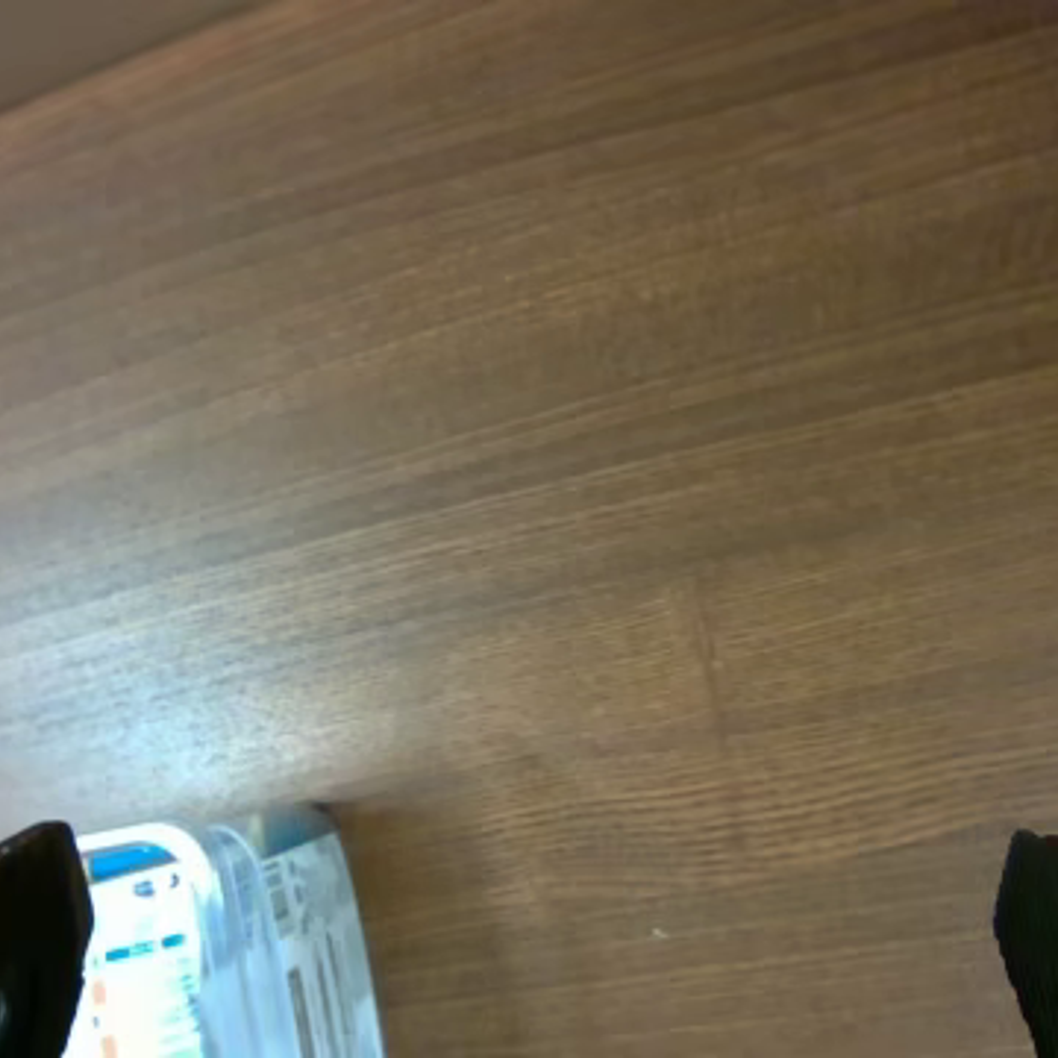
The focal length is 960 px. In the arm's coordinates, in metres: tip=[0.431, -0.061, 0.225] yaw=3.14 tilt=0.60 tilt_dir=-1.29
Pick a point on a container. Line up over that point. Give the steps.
Container: at (227, 950)
Going straight down, the gripper lands at: (705, 729)
Gap right in the image: about -0.131 m
Gap up in the image: about -0.059 m
Image right, in the arm's axes = (cos(yaw), sin(yaw)) = (cos(3.14), sin(3.14)) = (-1.000, 0.002)
Image up, in the arm's axes = (-sin(yaw), cos(yaw)) = (-0.002, -1.000)
Move = gap right * image right + gap up * image up = -0.131 * (-1.000, 0.002) + (-0.059) * (-0.002, -1.000) = (0.131, 0.059) m
New position = tip + move = (0.431, -0.061) + (0.131, 0.059) = (0.562, -0.002) m
Length of the move = sqrt(0.131^2 + 0.059^2) = 0.144 m
Already lined up (within 0.02 m)? 0.144 >= 0.02, so no
